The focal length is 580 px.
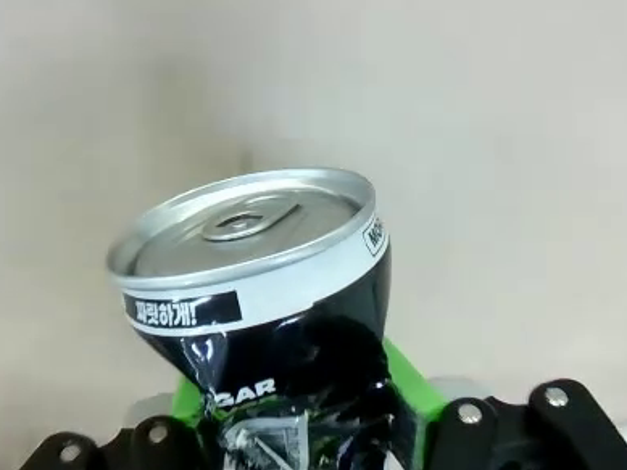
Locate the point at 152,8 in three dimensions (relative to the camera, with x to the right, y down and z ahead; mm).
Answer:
(-55, -77, 185)

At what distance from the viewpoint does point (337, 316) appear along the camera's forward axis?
114 mm

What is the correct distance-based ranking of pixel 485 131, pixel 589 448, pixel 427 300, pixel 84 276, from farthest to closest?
pixel 427 300
pixel 485 131
pixel 84 276
pixel 589 448

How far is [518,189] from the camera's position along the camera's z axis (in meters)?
0.250

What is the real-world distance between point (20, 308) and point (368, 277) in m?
0.159

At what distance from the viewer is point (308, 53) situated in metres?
0.205

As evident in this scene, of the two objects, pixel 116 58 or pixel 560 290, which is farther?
pixel 560 290

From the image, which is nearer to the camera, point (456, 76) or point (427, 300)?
point (456, 76)

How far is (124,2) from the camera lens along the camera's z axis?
181 mm

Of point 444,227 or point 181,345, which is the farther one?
point 444,227

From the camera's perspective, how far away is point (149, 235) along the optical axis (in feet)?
0.417

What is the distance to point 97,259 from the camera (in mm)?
213

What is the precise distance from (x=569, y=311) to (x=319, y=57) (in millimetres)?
188

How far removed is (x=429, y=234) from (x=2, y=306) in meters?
0.179

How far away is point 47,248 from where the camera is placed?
0.206 metres

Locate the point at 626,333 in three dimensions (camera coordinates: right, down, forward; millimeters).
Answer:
(185, 60, 309)

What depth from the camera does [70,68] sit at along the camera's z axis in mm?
185

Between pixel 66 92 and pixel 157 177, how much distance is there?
4.5 cm

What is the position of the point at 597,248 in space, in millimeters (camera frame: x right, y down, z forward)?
(146, 9, 278)

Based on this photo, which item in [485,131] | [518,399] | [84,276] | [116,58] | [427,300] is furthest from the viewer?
[518,399]

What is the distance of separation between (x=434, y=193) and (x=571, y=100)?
79 millimetres

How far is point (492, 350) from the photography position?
0.924 feet

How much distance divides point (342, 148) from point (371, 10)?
0.054 metres
